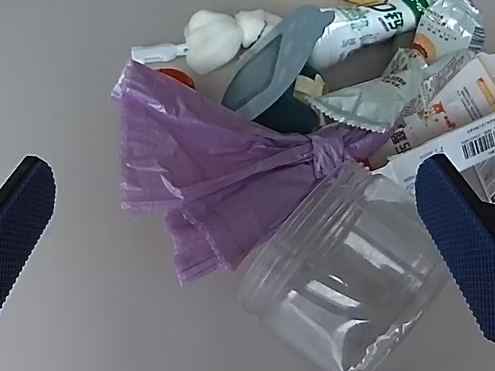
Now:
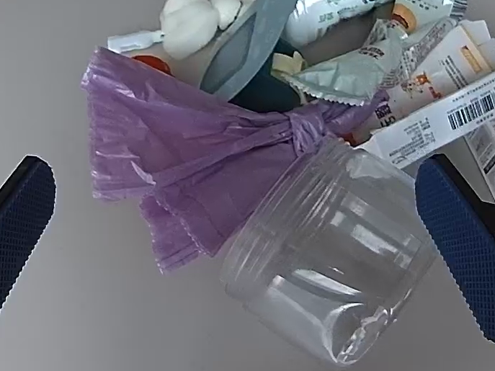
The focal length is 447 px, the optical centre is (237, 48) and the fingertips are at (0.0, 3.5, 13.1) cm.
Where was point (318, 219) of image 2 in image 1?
[332, 238]
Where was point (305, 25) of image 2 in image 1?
[327, 49]
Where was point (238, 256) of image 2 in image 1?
[260, 272]
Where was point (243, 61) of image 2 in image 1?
[268, 82]
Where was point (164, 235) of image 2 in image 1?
[187, 248]
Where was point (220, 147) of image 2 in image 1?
[244, 165]
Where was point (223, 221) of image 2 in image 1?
[245, 237]
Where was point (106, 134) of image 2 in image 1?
[137, 147]
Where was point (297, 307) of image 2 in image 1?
[309, 321]
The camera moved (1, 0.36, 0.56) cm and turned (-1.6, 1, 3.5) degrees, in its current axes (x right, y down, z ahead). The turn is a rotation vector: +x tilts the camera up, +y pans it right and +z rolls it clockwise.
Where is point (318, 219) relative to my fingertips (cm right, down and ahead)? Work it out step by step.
Same point in image 1: (332, 238)
Lens distortion: too large to triangulate
Depth ~ 14.3 cm
Right of the camera ~ 2.7 cm
Down from the camera ~ 5.8 cm
Offset = (right, down, depth) - fingertips = (2.7, 5.8, 14.3) - (0.0, 3.5, 13.1) = (2.7, 2.3, 1.2) cm
Between the fingers? no
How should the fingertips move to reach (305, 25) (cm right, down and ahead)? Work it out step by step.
Same point in image 1: (327, 49)
Lens distortion: too large to triangulate
Depth ~ 26.8 cm
Right of the camera = (x - centre x) * depth / focal length = (305 - 237) * 26.8 / 447 = 4.1 cm
Down from the camera = (y - centre y) * depth / focal length = (25 - 48) * 26.8 / 447 = -1.4 cm
Offset = (right, down, depth) - fingertips = (4.1, -1.4, 26.8) - (0.0, 3.5, 13.1) = (4.1, -4.9, 13.7) cm
Between the fingers? no
